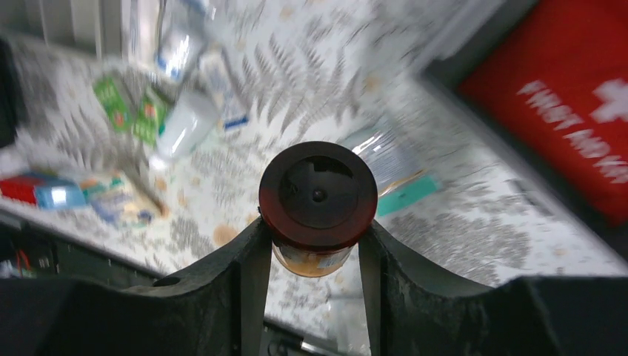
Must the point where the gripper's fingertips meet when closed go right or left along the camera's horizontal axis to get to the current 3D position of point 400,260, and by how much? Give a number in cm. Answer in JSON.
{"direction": "right", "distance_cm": 2.4}

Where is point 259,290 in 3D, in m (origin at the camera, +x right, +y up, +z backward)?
(-0.021, -0.039, -0.115)

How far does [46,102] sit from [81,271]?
11.31 inches

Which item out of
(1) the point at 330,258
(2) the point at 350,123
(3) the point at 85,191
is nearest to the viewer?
(1) the point at 330,258

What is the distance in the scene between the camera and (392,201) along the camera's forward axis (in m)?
0.35

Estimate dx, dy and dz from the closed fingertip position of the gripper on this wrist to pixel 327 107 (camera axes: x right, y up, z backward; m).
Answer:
(0.012, 0.096, -0.190)

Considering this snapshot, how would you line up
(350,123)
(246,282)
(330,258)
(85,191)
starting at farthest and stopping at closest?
(85,191) → (350,123) → (330,258) → (246,282)

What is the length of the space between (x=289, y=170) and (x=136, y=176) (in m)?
0.40

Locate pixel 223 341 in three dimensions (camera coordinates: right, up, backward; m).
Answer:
(-0.022, -0.037, -0.073)

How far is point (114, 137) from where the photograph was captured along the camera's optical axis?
16.67 inches

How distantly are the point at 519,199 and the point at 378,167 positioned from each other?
14.8 centimetres

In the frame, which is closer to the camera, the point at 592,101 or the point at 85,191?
the point at 592,101

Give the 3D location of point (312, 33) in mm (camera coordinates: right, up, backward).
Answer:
(-5, 147, -316)

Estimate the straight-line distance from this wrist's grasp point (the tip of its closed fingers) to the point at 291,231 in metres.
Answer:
0.04

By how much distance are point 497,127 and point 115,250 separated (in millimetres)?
554

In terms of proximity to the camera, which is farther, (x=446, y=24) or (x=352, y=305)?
(x=352, y=305)

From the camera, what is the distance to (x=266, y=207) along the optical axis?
11.9 cm

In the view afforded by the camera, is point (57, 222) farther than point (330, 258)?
Yes

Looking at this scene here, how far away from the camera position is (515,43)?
0.26m

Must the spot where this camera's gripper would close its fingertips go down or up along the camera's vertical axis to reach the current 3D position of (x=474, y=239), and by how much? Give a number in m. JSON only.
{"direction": "down", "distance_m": 0.046}

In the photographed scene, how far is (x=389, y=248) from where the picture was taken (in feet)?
0.33

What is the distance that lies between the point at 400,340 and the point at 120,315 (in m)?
0.06

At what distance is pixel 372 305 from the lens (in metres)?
0.11

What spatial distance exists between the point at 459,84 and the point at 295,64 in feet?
0.52

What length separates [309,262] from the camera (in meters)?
0.13

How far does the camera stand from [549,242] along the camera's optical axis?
33.5 centimetres

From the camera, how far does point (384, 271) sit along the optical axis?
0.299 feet
